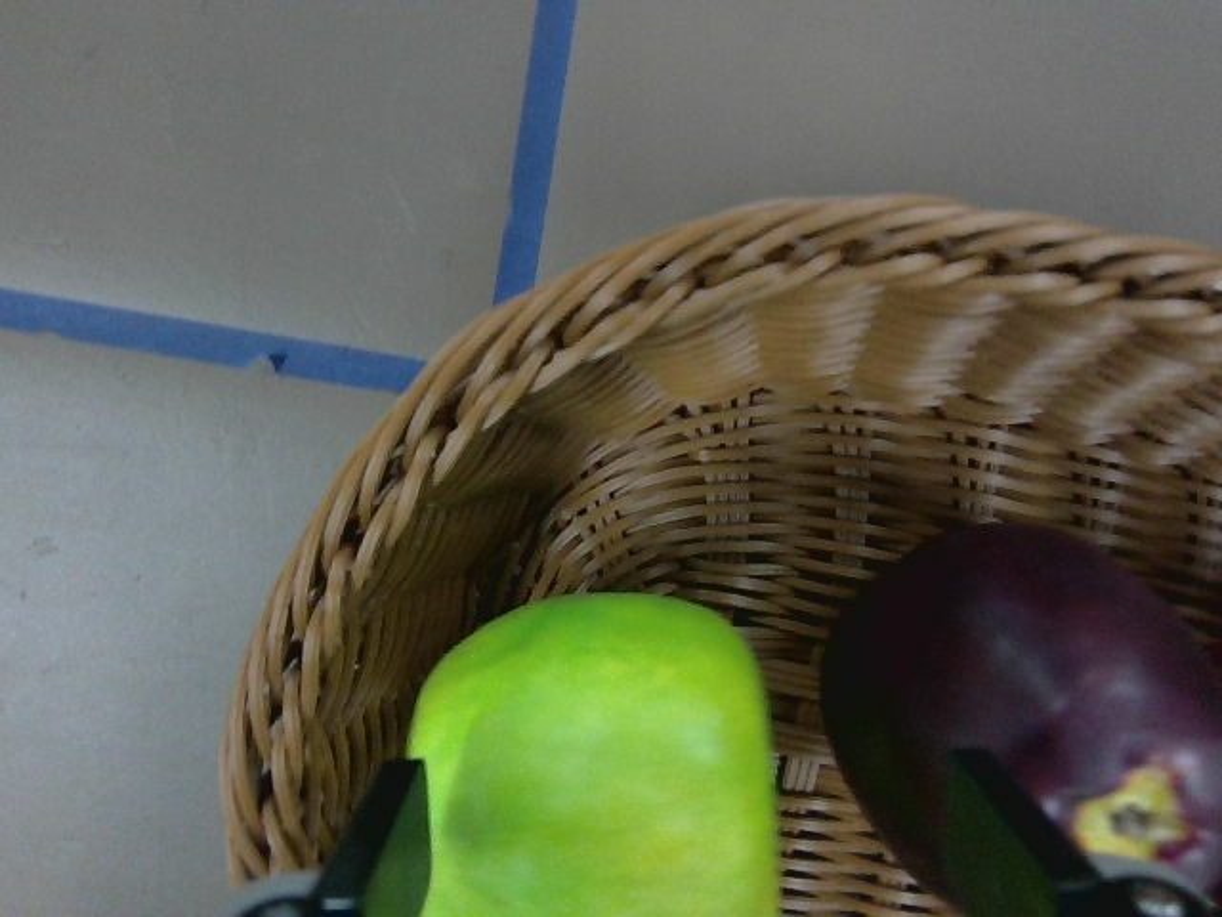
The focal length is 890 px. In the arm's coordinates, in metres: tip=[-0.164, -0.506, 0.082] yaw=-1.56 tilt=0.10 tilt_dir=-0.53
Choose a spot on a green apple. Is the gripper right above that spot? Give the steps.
Green apple: pixel (592, 736)
Where the gripper would land: (679, 777)
Error right in the image ≈ -0.016 m
Error up in the image ≈ 0.008 m
Image right, in the arm's axes = (cos(yaw), sin(yaw)) = (cos(-1.56), sin(-1.56)) = (0.011, -1.000)
Image up, in the arm's axes = (-sin(yaw), cos(yaw)) = (1.000, 0.011)
Move = error right × image right + error up × image up = -0.016 × (0.011, -1.000) + 0.008 × (1.000, 0.011) = (0.008, 0.016) m
Target = tip + move = (-0.164, -0.506) + (0.008, 0.016) = (-0.156, -0.490) m
Length of the move = √(0.008² + 0.016²) = 0.018 m
Lined up (within 0.02 m)? 0.018 < 0.02, so yes
